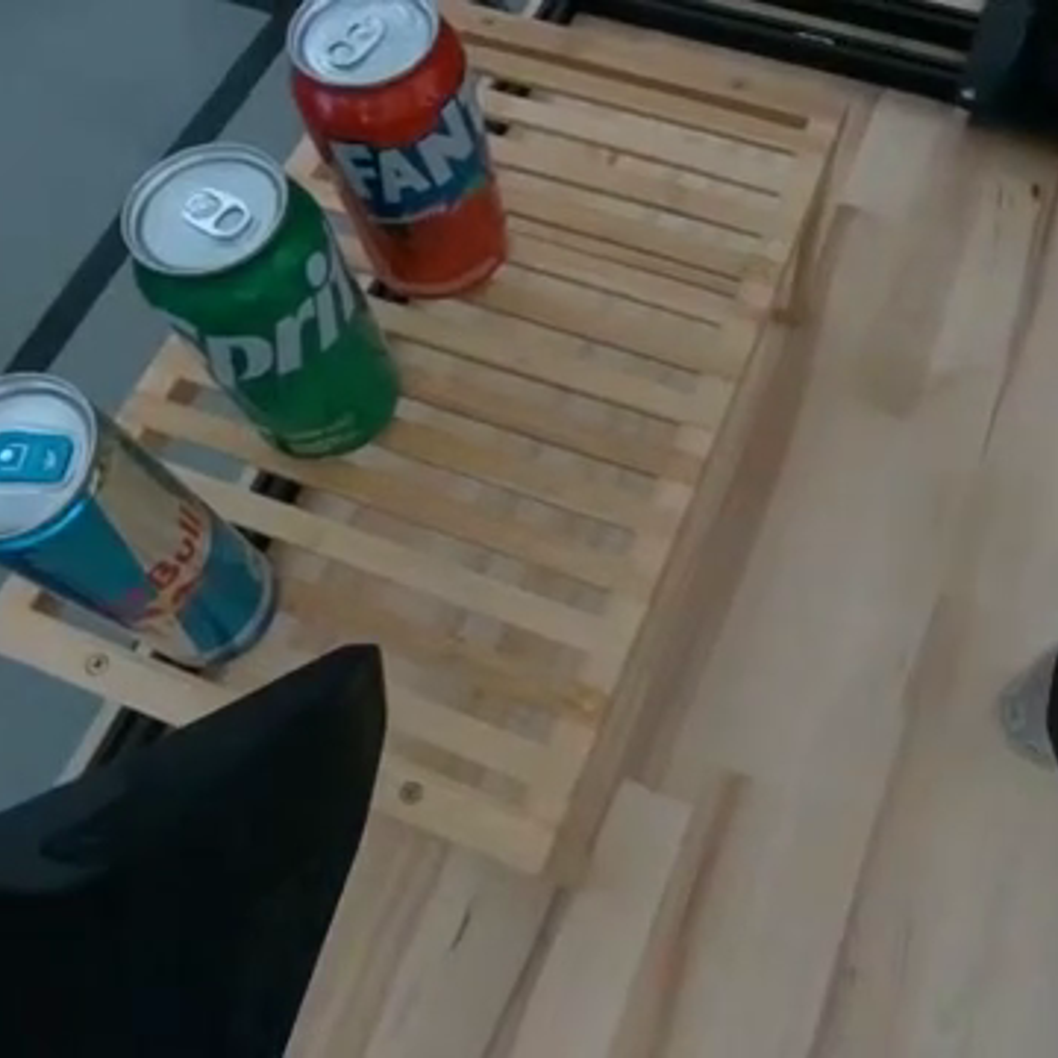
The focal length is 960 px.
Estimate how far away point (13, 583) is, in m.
0.39
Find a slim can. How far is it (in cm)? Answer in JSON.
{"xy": [33, 483], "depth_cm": 25.7}
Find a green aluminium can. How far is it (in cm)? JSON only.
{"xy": [242, 274], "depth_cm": 30.1}
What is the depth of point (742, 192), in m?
0.46
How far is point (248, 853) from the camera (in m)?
0.07
